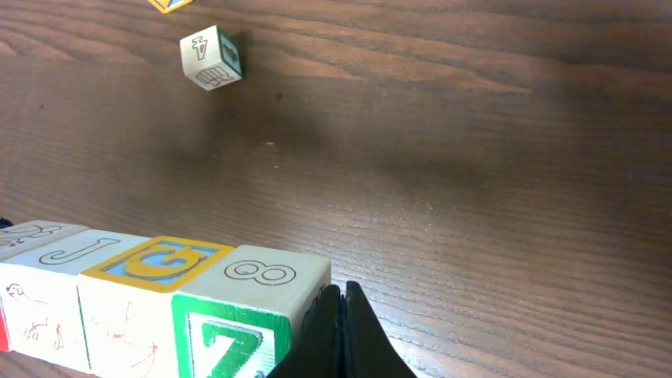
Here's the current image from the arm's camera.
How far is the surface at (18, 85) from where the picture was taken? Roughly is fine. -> about 32 cm
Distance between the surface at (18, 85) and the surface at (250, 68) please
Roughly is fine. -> about 24 cm
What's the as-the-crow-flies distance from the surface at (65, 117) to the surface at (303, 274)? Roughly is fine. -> about 32 cm
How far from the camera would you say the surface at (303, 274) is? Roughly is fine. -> about 9 cm
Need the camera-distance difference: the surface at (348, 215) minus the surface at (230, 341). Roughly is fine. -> about 14 cm
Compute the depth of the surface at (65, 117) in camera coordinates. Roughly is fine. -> about 30 cm
